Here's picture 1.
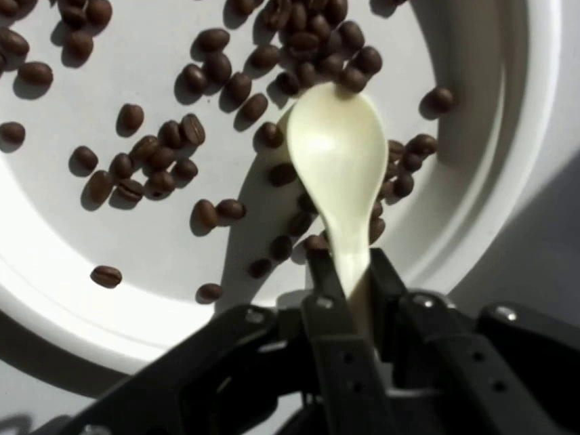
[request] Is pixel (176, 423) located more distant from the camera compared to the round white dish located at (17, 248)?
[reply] no
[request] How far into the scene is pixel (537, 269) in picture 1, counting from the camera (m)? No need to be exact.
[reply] around 0.22 m
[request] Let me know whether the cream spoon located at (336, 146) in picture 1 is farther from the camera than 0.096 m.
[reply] yes
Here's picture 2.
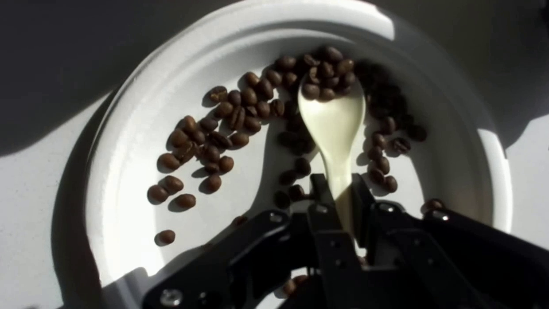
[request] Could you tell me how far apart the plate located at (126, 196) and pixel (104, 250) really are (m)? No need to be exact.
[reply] around 0.03 m
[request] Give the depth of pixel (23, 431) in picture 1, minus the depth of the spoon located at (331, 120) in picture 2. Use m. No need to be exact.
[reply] 0.05 m
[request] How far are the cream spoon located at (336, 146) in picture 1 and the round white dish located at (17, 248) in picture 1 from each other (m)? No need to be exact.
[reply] around 0.12 m
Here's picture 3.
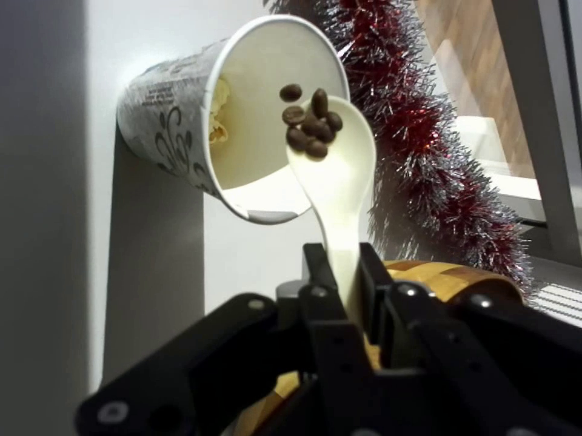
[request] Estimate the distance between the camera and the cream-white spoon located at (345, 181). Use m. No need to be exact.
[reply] around 0.17 m
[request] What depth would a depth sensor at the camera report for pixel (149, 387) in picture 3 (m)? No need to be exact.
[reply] around 0.09 m
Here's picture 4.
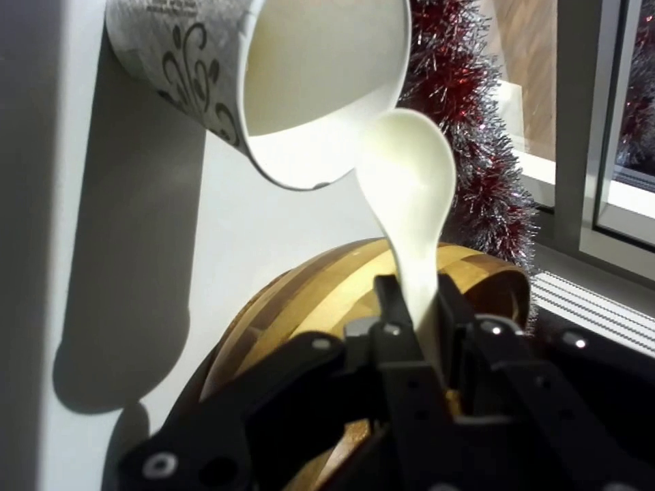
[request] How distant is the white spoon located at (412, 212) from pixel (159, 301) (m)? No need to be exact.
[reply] around 0.20 m
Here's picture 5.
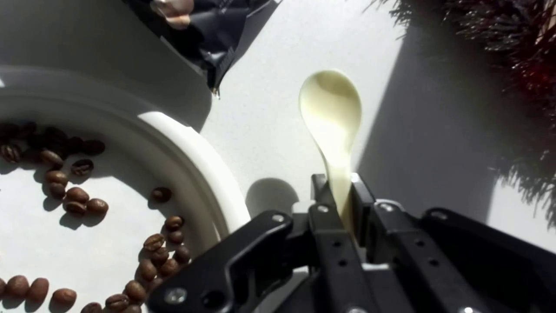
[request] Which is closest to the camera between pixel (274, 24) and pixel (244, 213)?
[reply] pixel (244, 213)
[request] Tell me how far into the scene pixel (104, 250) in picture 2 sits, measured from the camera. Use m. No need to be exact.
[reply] around 0.17 m
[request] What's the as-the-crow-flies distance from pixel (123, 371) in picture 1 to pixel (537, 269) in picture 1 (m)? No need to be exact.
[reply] around 0.18 m
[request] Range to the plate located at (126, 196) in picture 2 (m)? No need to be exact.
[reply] around 0.17 m
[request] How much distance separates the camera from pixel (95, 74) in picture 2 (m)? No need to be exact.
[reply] around 0.17 m
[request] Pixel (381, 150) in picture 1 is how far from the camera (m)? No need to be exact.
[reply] around 0.18 m
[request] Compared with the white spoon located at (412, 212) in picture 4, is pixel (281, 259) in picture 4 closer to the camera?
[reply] no
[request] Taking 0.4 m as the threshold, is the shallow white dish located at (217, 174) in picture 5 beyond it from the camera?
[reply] no
